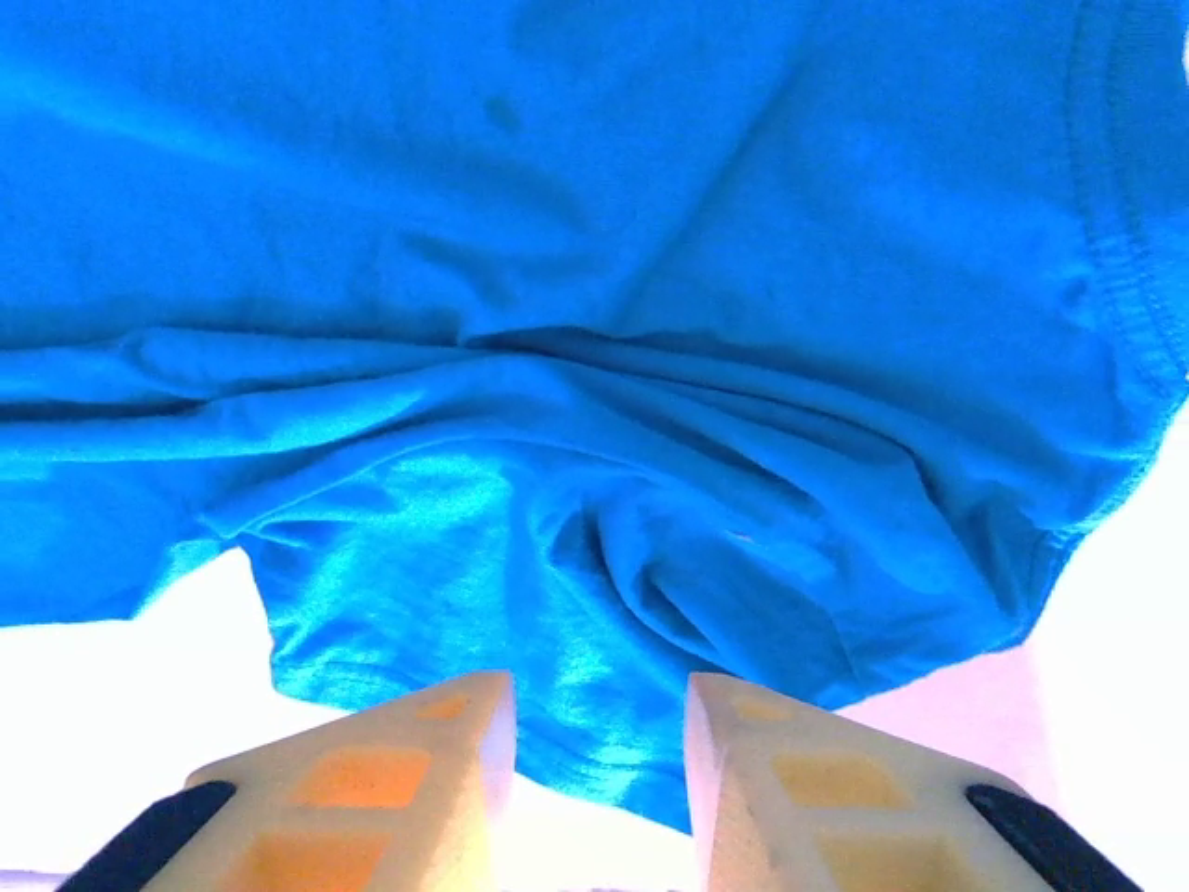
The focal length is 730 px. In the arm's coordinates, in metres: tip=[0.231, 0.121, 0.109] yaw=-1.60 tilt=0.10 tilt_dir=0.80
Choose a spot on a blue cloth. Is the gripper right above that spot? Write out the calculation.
Blue cloth: pixel (614, 348)
Where the gripper would land: (624, 468)
Gap right in the picture ≈ -0.004 m
Gap up in the picture ≈ 0.023 m
Picture right, in the arm's axes = (cos(yaw), sin(yaw)) = (cos(-1.60), sin(-1.60)) = (-0.029, -1.000)
Picture up, in the arm's axes = (-sin(yaw), cos(yaw)) = (1.000, -0.029)
Move = gap right · picture right + gap up · picture up = -0.004 · (-0.029, -1.000) + 0.023 · (1.000, -0.029) = (0.023, 0.003) m
New position = tip + move = (0.231, 0.121) + (0.023, 0.003) = (0.254, 0.124) m
Distance to move = √(0.023² + 0.003²) = 0.023 m
Lined up (within 0.02 m)? 0.023 ≥ 0.02, so no
